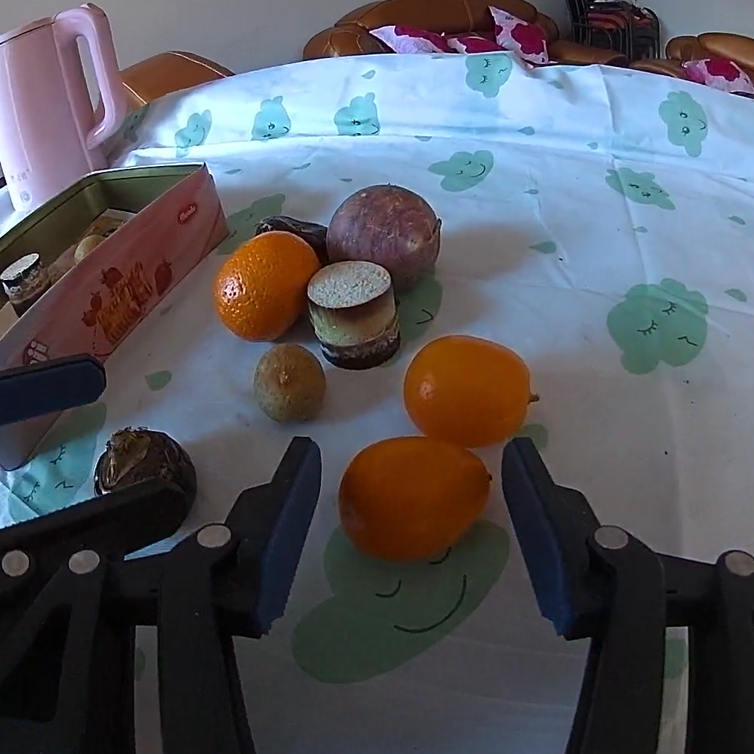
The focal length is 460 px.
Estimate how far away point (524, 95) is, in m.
0.337
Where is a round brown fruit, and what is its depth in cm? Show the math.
Pixel: (388, 225)
Edge pixels: (336, 210), (437, 255)
Apparent size = sqrt((437 - 336)^2 + (255 - 210)^2) = 111 px
Physical size: about 4.7 cm
Distance from the camera = focal length * physical size / apparent size = 460 * 4.7 / 111 = 19.5 cm
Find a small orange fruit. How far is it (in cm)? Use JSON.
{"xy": [409, 497], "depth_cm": 10.4}
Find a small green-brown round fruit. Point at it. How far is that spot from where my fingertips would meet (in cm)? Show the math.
Where the fingertips would meet: at (411, 455), depth: about 12.9 cm
Small green-brown round fruit: at (289, 376), depth: about 14.7 cm
Forward = object depth - fingertip depth = 14.7 - 12.9 = 1.8 cm
Right of the fingertips: about -4.0 cm
Down from the fingertips: about -2.1 cm
Straight-line distance = sqrt(forward^2 + right^2 + down^2) = sqrt(1.8^2 + (-4.0)^2 + (-2.1)^2) = 4.9 cm
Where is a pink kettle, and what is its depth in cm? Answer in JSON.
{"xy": [49, 134], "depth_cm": 35.0}
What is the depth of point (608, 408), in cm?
14.9
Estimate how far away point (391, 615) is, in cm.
10.5
